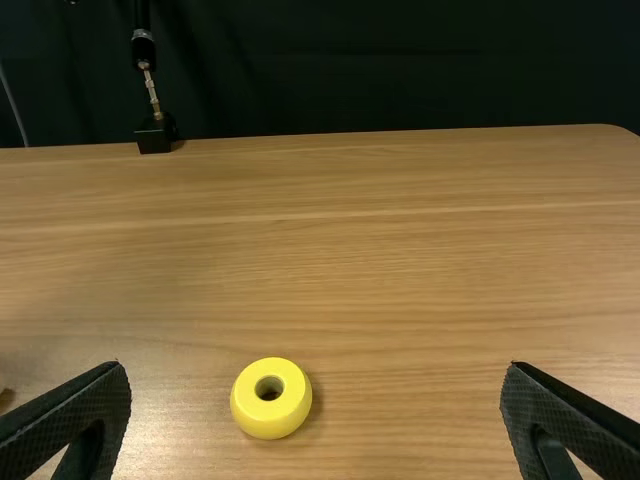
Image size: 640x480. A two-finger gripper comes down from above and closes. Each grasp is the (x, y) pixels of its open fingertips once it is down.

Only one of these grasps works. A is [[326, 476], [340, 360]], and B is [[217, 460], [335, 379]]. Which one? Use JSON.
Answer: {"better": "B", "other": "misses"}

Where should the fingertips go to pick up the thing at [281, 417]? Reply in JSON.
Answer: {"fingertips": [[216, 418], [328, 390]]}

